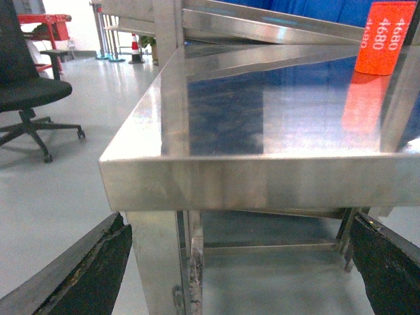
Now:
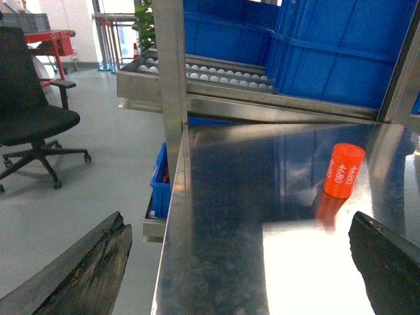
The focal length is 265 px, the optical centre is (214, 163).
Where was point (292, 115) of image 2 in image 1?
[305, 34]
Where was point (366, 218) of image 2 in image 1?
on the gripper
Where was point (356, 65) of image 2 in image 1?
out of view
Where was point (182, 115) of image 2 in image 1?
[177, 33]
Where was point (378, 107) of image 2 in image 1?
hidden
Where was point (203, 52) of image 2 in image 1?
out of view
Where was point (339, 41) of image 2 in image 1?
out of view
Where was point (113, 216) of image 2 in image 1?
on the gripper
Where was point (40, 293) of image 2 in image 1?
on the gripper
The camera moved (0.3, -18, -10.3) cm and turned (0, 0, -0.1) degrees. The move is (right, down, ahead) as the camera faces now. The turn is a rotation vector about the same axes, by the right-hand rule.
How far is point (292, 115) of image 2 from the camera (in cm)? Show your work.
Match in image 1: (305, 34)
Lens distortion: small
Corrected for the turn = (305, 34) rotated by (0, 0, 0.1) degrees = (305, 34)
Shift in y = 34 - 115 = -81 px
Pixels from centre = 34 - 163 = -129 px
Depth = (focal length · move down - pixels from centre · move ahead) / shift = (265 · (-18) - (-129) · (-10.3)) / (-81) = (-4770 - 1328.7) / (-81) = -6098.7 / (-81) = 75.3 cm
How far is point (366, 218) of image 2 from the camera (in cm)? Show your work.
Match in image 1: it moves with the camera, so can't triangulate
Depth ≈ 9.3 cm
